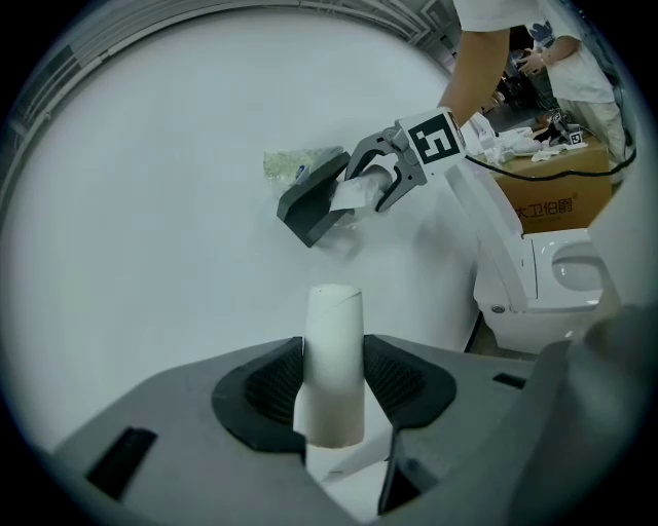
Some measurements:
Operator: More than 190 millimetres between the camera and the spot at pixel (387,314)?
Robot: yes
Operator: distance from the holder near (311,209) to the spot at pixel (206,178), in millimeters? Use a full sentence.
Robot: The spot at pixel (206,178) lies at a distance from the holder near (311,209) of about 235 millimetres.
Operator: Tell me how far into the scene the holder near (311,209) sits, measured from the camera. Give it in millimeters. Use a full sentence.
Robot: The holder near (311,209) lies at roughly 330 millimetres from the camera.
